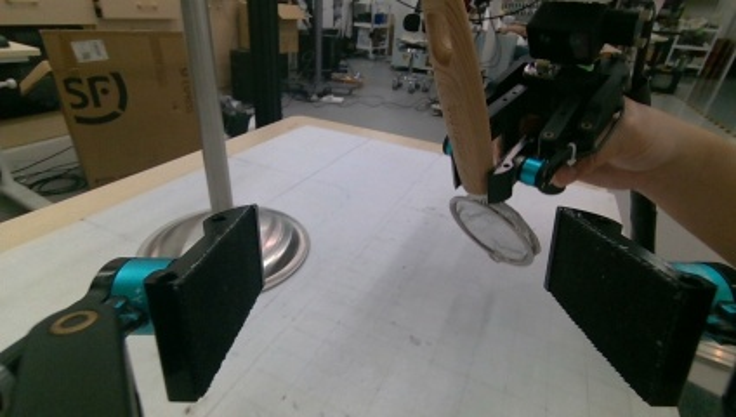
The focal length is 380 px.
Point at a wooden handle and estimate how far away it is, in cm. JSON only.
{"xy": [455, 65], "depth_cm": 17.0}
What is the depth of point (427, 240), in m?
0.38
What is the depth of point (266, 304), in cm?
28.8
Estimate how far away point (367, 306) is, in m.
0.29
